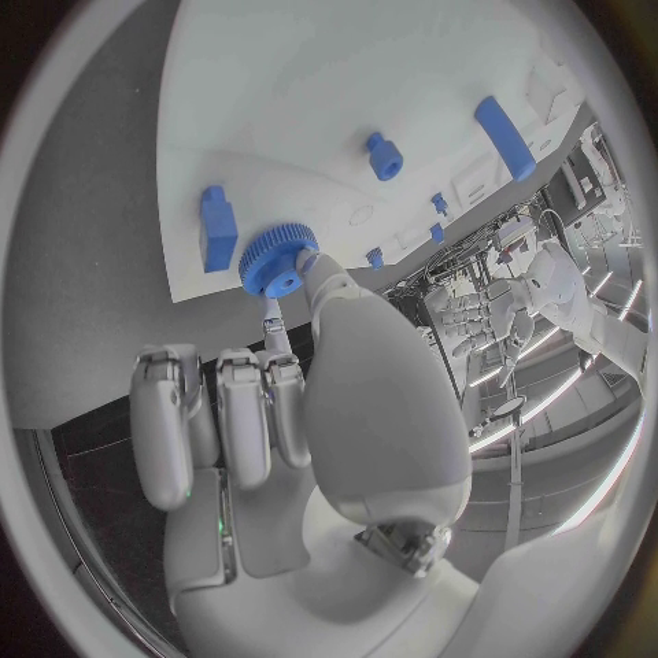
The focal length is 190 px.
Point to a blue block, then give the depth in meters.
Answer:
(218, 226), 0.063 meters

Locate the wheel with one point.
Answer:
(280, 259)

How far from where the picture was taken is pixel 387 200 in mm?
140

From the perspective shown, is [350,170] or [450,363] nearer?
[350,170]

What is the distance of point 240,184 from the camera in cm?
7.3

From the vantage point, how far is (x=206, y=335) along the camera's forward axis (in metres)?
0.235

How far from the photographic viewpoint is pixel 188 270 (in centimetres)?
10.4

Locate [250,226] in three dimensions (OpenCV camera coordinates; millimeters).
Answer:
(-46, -51, 103)

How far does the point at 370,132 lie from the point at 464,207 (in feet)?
0.784

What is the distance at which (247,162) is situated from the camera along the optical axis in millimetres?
64

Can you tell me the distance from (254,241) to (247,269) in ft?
0.053

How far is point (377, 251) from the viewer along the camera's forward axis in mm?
232

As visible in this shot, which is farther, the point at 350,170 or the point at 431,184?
the point at 431,184

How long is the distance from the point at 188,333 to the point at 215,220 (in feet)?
0.612

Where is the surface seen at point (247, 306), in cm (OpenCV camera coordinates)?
(-9.8, -2.3, 22.6)

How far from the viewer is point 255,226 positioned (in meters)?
0.106

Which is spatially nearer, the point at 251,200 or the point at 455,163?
the point at 251,200

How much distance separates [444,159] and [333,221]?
0.105 metres

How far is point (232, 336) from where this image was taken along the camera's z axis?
303 mm
